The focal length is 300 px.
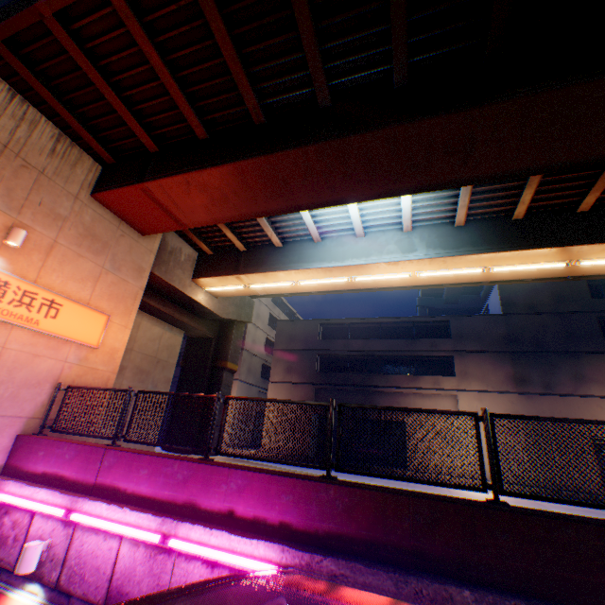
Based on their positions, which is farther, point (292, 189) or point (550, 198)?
point (550, 198)

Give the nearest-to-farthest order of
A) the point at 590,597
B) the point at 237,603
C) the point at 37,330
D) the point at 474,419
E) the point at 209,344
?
1. the point at 237,603
2. the point at 590,597
3. the point at 474,419
4. the point at 37,330
5. the point at 209,344

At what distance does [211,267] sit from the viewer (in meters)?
14.0

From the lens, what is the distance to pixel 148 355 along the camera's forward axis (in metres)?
14.7

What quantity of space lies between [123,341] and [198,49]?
8584 mm

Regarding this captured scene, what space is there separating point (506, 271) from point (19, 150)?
50.0 ft

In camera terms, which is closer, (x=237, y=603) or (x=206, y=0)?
(x=237, y=603)

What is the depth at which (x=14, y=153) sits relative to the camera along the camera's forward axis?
754 centimetres

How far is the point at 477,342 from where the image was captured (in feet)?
77.8

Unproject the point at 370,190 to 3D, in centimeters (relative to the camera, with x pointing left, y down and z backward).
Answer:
(-180, -298, -804)

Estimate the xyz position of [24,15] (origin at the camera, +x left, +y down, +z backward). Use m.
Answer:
(5.89, -6.07, -6.40)

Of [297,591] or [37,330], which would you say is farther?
[37,330]

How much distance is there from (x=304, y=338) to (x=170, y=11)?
24.4 metres

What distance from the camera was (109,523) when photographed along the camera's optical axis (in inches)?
210

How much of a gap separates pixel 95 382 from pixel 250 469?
6680 mm

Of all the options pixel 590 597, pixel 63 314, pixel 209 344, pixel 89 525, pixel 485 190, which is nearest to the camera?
pixel 590 597

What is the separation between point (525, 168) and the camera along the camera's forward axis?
6.99 meters

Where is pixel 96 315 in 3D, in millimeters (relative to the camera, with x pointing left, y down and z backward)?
(6276, 390, -9234)

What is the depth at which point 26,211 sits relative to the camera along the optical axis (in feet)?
25.3

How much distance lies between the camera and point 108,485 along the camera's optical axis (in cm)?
601

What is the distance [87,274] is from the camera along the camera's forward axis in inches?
359

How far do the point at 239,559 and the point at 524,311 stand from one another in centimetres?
2654

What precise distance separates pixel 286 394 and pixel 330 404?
881 inches
